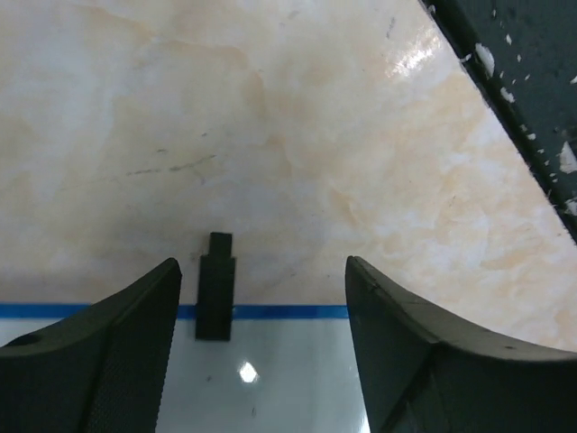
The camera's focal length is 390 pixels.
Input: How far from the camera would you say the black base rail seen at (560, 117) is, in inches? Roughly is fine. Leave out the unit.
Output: 6
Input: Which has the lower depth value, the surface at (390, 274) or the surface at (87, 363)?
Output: surface at (87, 363)
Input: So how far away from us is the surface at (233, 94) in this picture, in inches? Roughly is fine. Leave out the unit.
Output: 5
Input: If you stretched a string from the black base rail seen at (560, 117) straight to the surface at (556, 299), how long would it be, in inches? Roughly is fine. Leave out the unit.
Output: 5
